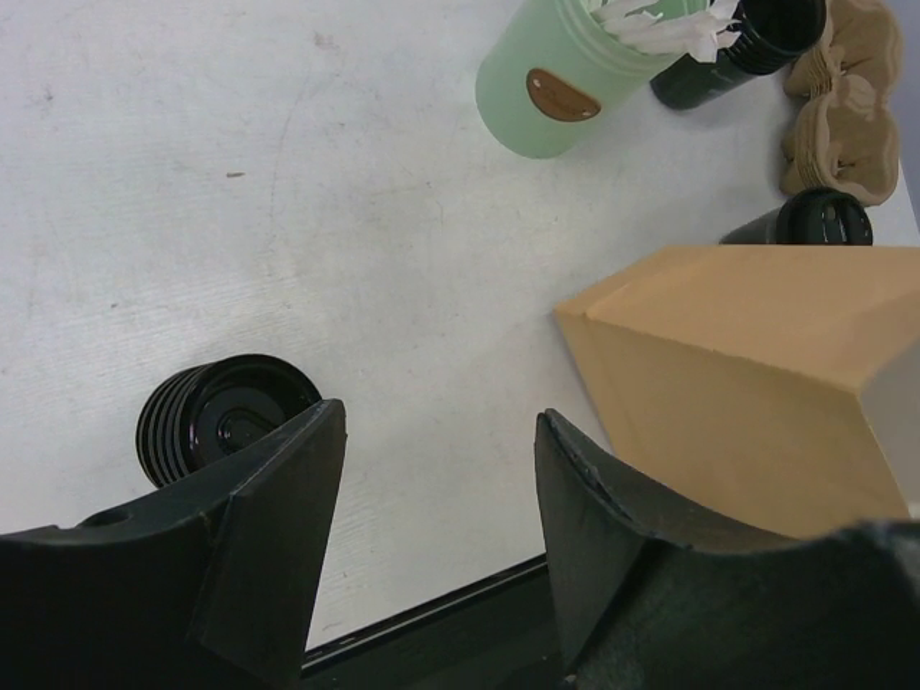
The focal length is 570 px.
- How far is the fingertip position from the green cup, in cm? Format: JSON
- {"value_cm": 31.9}
- Is the paper bag at (752, 373) on the gripper's right or left side? Format: JSON
- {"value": "right"}
- What's the approach distance from the fingertips to the paper bag at (752, 373), in cm? Format: JSON
- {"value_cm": 8.8}
